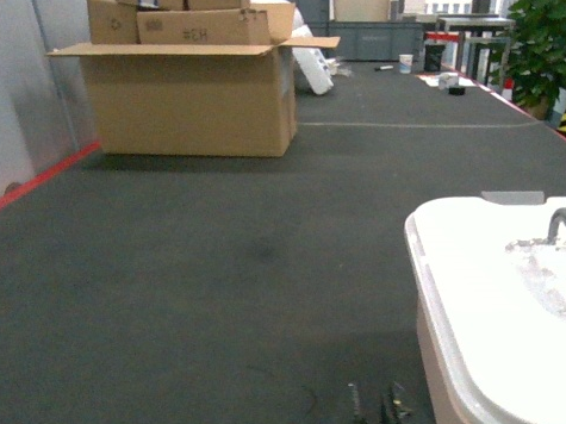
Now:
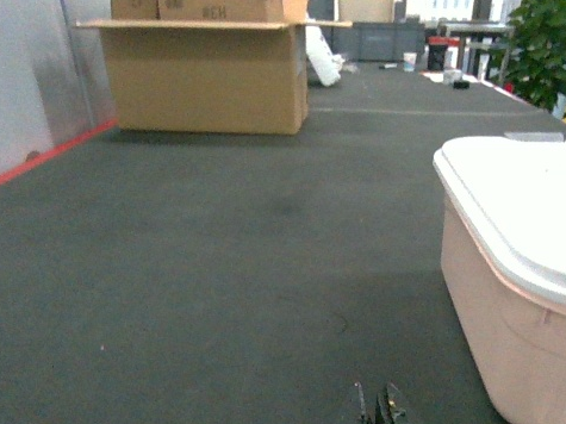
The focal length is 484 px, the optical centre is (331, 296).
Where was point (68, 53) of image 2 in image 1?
[49, 76]
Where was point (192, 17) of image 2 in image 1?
[172, 40]
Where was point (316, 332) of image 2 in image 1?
[281, 412]
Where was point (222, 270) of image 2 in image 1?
[191, 332]
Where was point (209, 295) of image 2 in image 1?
[175, 365]
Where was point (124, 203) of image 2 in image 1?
[99, 246]
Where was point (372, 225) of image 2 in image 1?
[351, 271]
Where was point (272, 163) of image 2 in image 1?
[255, 193]
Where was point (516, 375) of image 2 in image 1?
out of view
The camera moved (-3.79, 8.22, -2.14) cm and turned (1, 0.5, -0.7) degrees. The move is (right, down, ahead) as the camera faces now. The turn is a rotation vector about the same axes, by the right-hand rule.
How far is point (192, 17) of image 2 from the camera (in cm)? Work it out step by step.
Same point in image 1: (172, 40)
Lens distortion: small
Without the rotation = (172, 40) rotated by (-1, -0.5, 0.7) degrees = (172, 48)
Shift in y = 48 − 17 = 31 px
Pixels from centre = 48 − 296 = -248 px
Depth = (focal length × move down − pixels from centre × move ahead) ÷ shift = (484 × 8.22 − (-248) × (-2.14)) ÷ 31 = (3978.48 − 530.72) ÷ 31 = 3447.76 ÷ 31 = 111.2 cm
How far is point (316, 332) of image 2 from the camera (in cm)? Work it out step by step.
Same point in image 1: (281, 412)
Lens distortion: small
Without the rotation = (281, 412) rotated by (-1, -0.5, 0.7) degrees = (275, 420)
Shift in y = 420 − 332 = 88 px
Pixels from centre = 420 − 296 = 124 px
Depth = (focal length × move down − pixels from centre × move ahead) ÷ shift = (484 × 8.22 − 124 × (-2.14)) ÷ 88 = (3978.48 − (-265.36)) ÷ 88 = 4243.84 ÷ 88 = 48.2 cm
